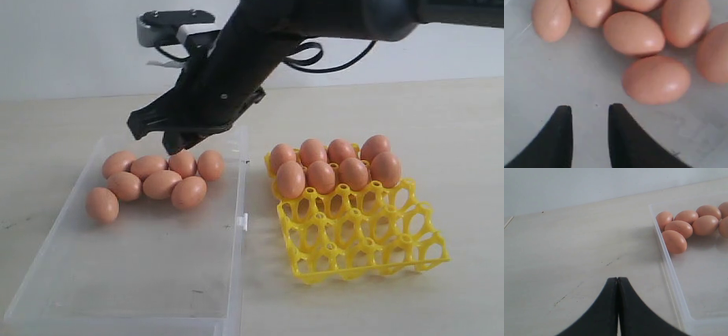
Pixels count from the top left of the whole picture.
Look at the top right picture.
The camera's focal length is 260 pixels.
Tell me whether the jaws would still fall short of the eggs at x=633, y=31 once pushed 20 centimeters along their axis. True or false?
false
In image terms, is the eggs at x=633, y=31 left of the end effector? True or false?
false
